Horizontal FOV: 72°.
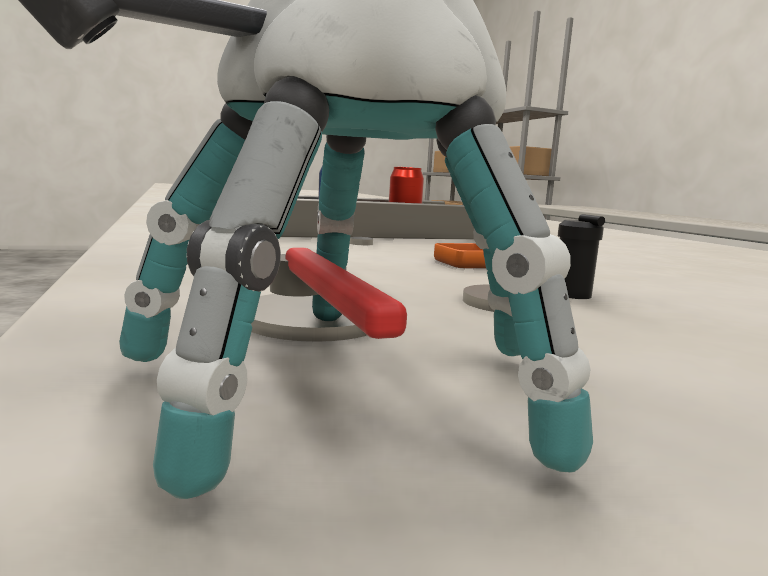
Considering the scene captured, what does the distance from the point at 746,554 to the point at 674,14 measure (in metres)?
5.027

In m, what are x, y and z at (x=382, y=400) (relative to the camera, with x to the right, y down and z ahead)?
(-0.001, 0.047, 0.219)

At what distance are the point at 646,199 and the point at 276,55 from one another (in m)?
4.828

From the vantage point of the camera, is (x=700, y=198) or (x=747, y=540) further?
(x=700, y=198)

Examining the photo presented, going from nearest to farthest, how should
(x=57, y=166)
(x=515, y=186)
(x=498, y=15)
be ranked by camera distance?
(x=515, y=186) → (x=57, y=166) → (x=498, y=15)

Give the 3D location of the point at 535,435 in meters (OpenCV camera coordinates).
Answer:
(0.045, 0.044, 0.158)

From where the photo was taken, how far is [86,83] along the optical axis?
546.0 cm

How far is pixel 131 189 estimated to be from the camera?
5.815 metres

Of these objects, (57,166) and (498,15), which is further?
(498,15)

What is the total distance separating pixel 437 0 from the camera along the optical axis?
157mm

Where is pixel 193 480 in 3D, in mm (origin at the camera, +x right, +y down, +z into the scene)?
(-47, 47, 130)

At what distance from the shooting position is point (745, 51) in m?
3.609

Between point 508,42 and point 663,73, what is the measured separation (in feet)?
4.277

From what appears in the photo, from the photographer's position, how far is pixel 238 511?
0.142m

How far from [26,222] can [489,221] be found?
658.7cm

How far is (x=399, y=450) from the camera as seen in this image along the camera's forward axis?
179mm

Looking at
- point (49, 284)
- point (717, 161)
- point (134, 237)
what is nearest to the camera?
point (134, 237)

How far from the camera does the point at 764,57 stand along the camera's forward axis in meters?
3.495

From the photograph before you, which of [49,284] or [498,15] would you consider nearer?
[49,284]

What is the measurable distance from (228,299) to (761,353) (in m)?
0.324

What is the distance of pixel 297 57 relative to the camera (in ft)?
0.489

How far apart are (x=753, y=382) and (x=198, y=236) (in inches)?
10.77

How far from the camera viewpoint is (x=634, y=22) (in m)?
4.462
